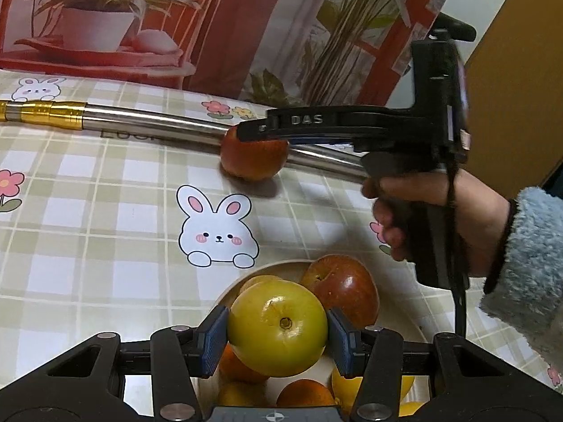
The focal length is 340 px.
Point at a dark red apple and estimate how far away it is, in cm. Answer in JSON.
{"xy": [340, 280], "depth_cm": 22.1}
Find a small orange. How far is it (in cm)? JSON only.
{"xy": [305, 391], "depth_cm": 18.8}
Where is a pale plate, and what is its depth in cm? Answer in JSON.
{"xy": [392, 316], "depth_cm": 27.4}
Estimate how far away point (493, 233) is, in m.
0.197
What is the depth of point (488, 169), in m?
0.648
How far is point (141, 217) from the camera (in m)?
0.270
